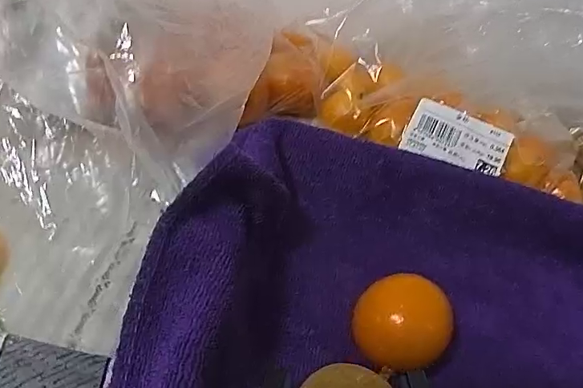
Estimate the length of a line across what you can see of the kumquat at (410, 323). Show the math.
True size ≈ 3.5 cm
Opposite edges: (350, 323), (455, 323)
Apparent size = 455 - 350 = 105 px
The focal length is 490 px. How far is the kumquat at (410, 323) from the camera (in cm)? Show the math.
Depth = focal length × true size / apparent size = 490 × 3.5 / 105 = 16.3 cm
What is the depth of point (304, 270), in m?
0.189
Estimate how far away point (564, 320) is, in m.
0.212
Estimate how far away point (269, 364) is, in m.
0.154
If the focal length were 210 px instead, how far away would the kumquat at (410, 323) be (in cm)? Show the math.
Depth = focal length × true size / apparent size = 210 × 3.5 / 105 = 7.0 cm
